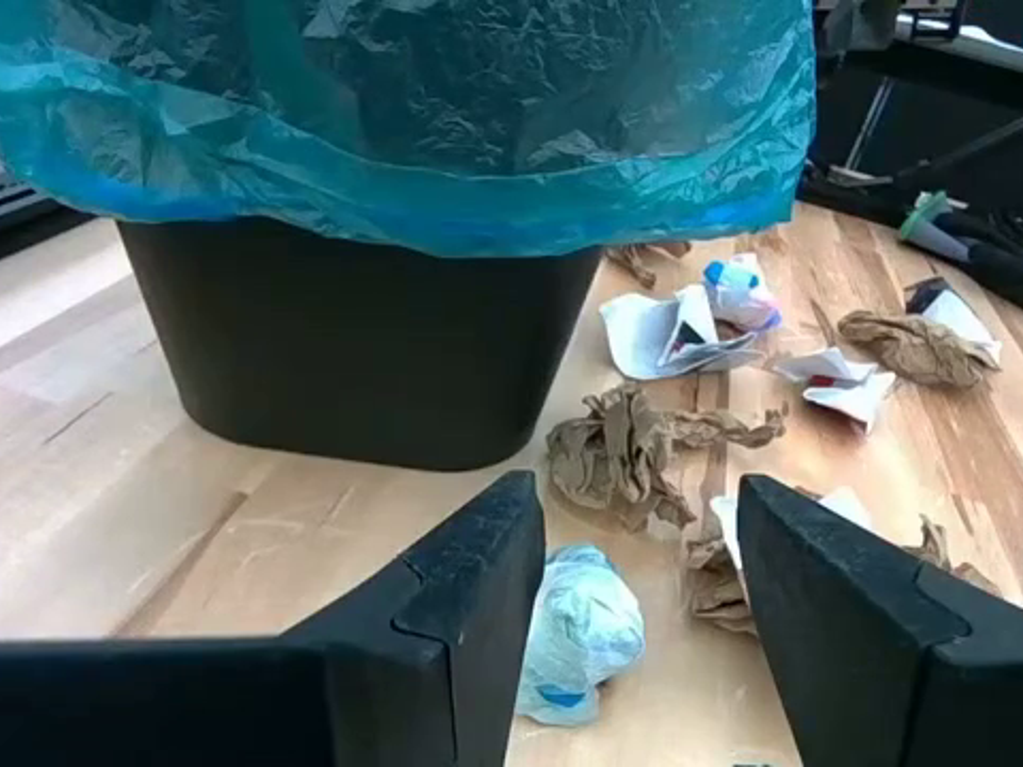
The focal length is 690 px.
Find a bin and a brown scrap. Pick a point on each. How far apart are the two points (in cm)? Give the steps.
Bin: at (361, 352), depth: about 23.1 cm
Brown scrap: at (915, 344), depth: about 42.3 cm
Gap across the image: about 27.9 cm
Depth gap = 42.3 - 23.1 = 19.2 cm
Straight-line distance = sqrt(gap across the image^2 + depth gap^2) = sqrt(27.9^2 + 19.2^2) = 33.9 cm
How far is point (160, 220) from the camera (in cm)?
18.4
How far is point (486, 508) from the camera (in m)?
0.091
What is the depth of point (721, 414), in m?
0.330
